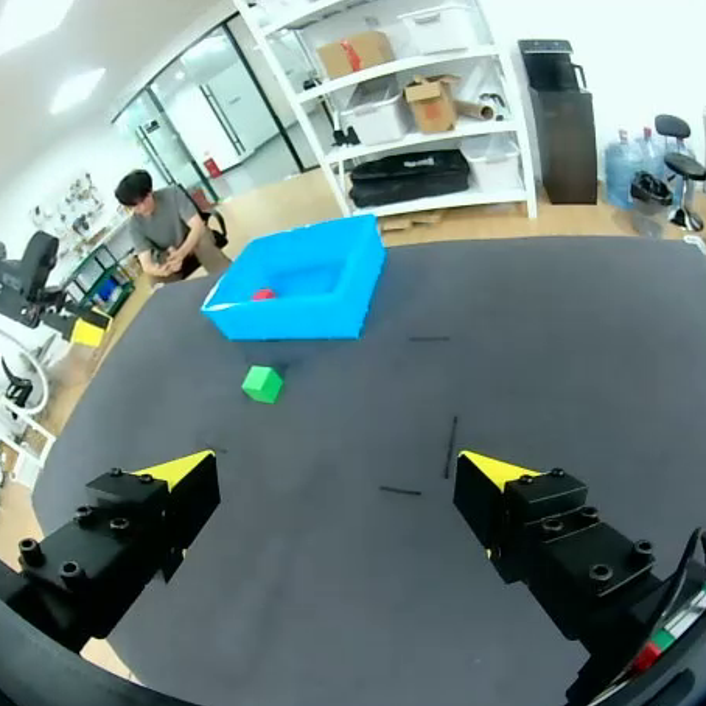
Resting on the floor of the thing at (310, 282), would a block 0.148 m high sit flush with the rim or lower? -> No.
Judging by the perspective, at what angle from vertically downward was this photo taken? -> 44°.
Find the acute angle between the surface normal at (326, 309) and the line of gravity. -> 87°.
